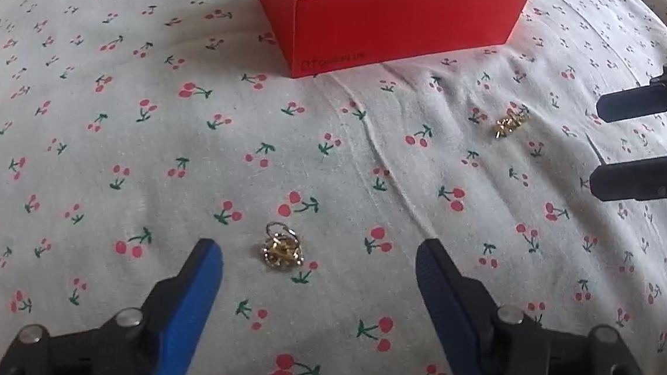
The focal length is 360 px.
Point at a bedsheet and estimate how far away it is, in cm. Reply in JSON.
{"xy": [90, 102], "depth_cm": 18.4}
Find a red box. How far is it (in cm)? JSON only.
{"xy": [330, 31], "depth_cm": 18.8}
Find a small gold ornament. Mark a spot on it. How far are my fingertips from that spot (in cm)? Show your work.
Where the fingertips would meet: pixel (315, 248), depth ≈ 13.1 cm
Small gold ornament: pixel (281, 252), depth ≈ 15.1 cm
Forward = object depth − fingertip depth = 15.1 − 13.1 = 2.0 cm
Right of the fingertips ≈ -1.5 cm
Down from the fingertips ≈ 0.7 cm
Straight-line distance = √(forward² + right² + down²) = √(2.0² + (-1.5)² + 0.7²) = 2.6 cm
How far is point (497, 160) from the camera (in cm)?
18.6
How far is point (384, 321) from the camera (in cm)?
13.3
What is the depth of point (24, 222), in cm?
14.4
